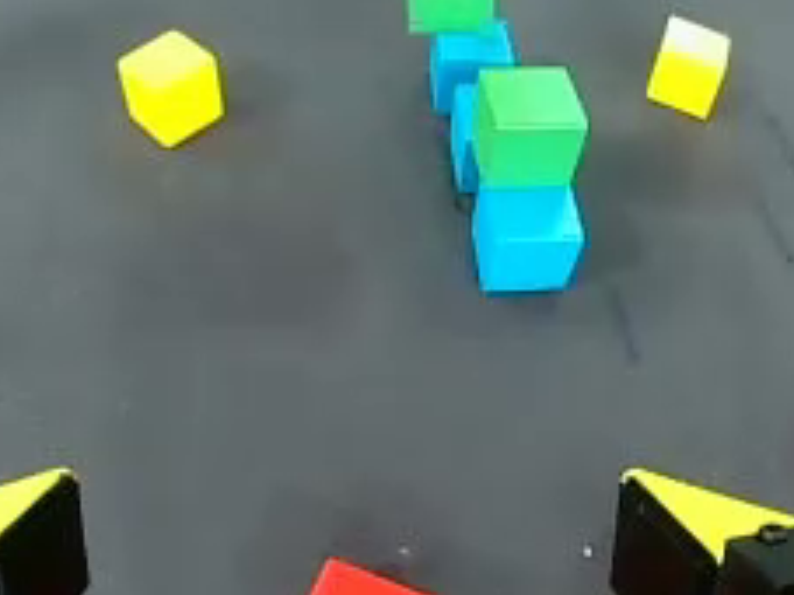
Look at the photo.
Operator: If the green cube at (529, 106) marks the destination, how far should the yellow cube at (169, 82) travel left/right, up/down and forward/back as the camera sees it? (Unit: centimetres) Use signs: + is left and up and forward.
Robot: (-12.9, -1.8, -4.9)
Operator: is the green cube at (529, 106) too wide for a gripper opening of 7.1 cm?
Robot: no
